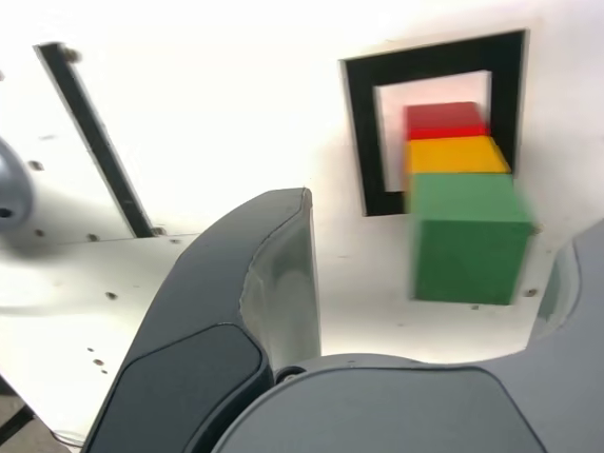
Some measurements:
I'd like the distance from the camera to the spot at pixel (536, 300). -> 31 cm
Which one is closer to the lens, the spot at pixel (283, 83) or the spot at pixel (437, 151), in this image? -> the spot at pixel (437, 151)
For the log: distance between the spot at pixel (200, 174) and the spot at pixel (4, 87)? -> 14 cm
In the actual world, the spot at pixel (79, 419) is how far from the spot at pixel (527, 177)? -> 59 cm
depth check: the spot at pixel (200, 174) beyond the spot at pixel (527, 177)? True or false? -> true
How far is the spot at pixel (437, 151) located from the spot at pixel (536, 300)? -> 18 cm
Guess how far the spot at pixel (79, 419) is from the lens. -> 54 cm
